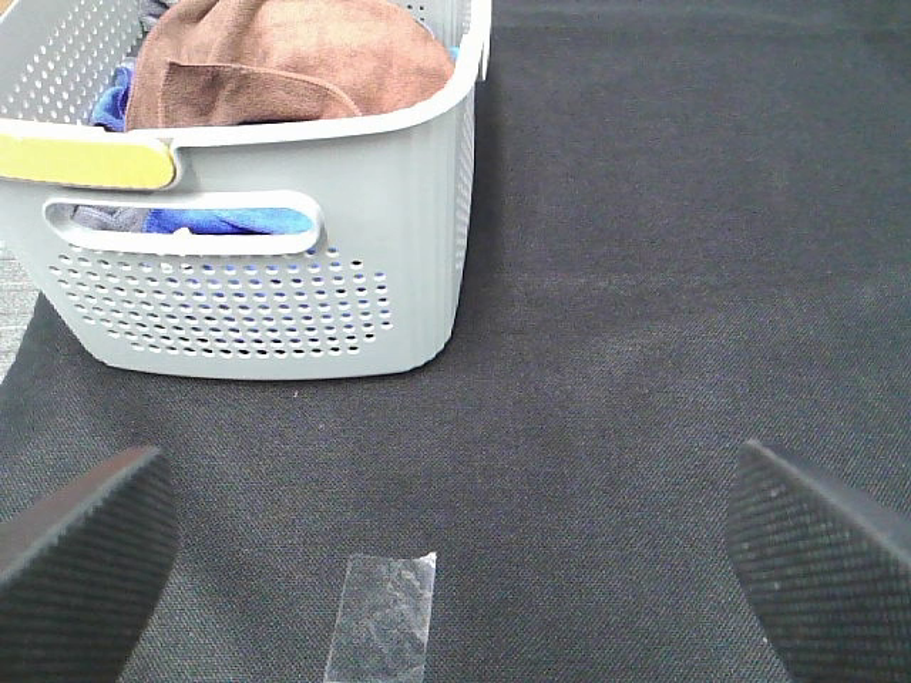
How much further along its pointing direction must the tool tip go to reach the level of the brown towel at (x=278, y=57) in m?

Looks like 0.389 meters.

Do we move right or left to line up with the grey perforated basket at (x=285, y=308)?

Easy: left.

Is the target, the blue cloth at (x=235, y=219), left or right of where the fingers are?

Going by the photo, left.

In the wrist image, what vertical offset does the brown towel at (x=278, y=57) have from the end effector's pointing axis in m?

Just 0.063 meters up.

